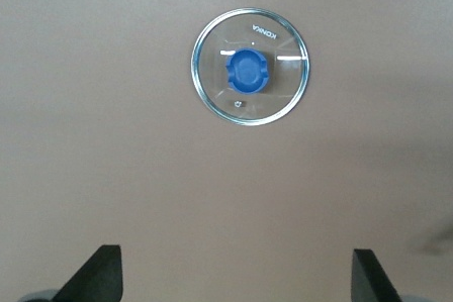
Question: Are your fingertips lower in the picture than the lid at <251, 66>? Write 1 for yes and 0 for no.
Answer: 1

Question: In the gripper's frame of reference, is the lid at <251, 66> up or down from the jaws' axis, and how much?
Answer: 10.7 cm up

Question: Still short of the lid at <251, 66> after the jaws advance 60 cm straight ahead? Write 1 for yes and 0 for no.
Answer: 0

